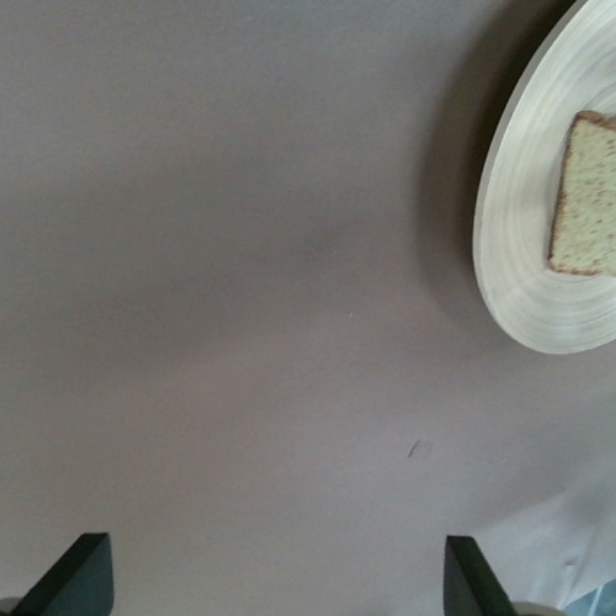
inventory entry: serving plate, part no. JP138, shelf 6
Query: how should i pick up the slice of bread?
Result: grip it lightly by its sides so the soft middle doesn't get squashed.
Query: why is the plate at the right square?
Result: it isn't, its edge is round
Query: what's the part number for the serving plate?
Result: JP138
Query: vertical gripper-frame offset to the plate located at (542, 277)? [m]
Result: 0.100 metres up
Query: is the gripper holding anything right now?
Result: no, it's empty
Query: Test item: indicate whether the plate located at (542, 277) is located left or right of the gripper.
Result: Right
